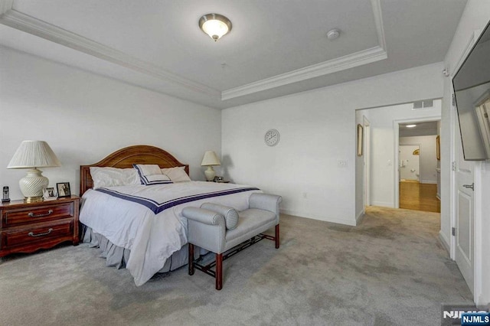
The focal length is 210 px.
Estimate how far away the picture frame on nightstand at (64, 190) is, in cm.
291.1
